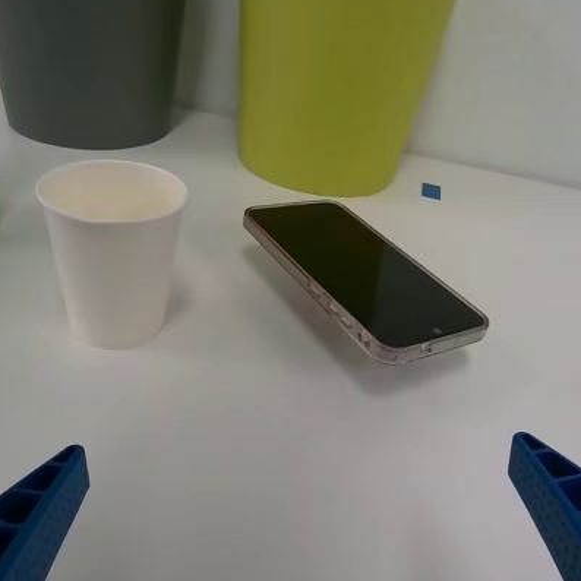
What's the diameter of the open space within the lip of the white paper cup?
0.065 meters
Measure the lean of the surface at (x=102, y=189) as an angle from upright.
12°
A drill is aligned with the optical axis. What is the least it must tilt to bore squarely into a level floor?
57°
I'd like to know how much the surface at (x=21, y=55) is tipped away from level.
84°
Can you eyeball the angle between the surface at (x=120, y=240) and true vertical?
9°
